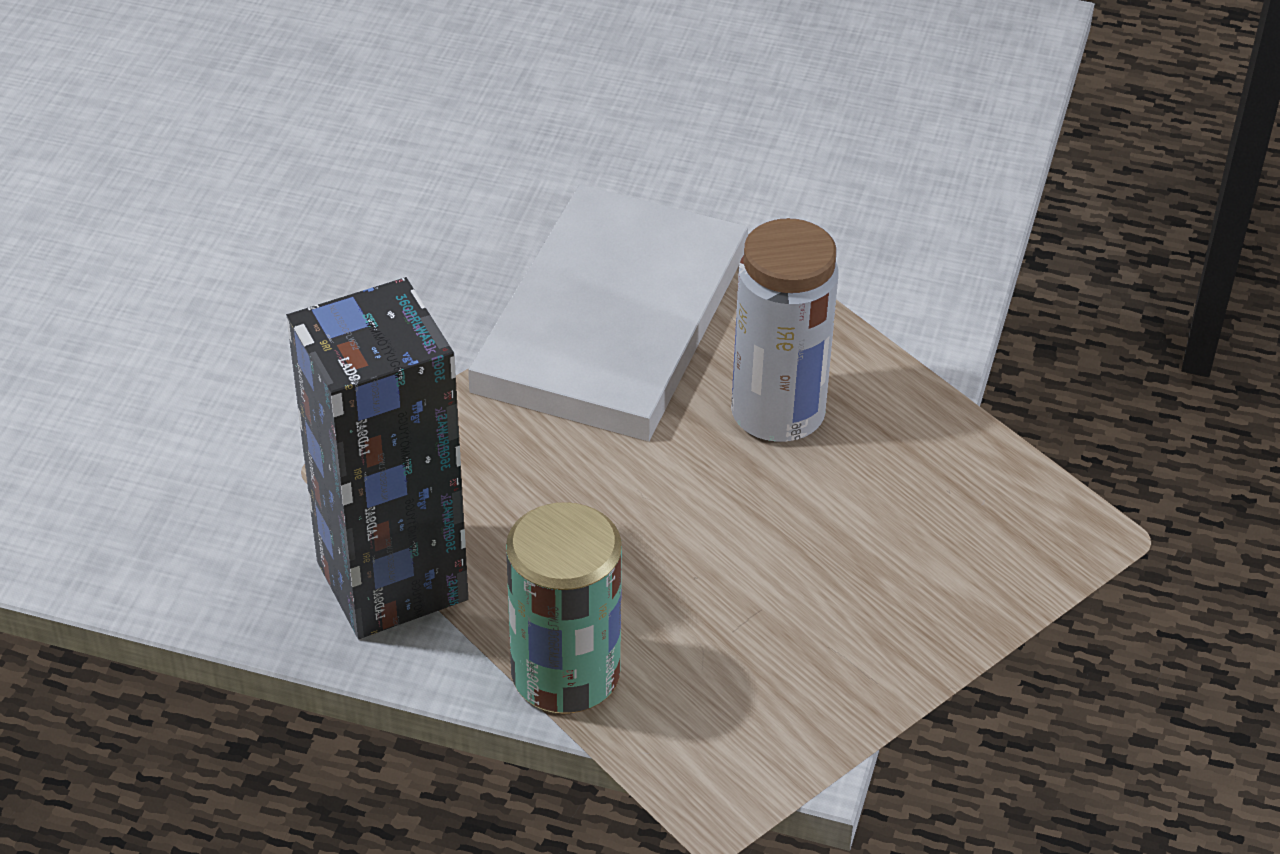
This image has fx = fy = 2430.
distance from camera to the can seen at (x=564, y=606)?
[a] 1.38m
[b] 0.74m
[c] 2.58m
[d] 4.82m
a
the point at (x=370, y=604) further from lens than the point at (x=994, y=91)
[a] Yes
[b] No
b
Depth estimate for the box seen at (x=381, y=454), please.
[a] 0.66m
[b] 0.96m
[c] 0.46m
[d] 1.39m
d
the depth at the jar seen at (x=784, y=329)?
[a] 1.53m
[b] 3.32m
a
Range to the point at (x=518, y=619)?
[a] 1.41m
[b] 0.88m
a
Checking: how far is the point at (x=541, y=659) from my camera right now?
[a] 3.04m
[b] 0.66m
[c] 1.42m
c
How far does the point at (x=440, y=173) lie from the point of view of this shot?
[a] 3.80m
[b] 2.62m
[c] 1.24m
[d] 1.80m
d
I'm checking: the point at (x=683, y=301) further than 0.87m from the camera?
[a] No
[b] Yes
b
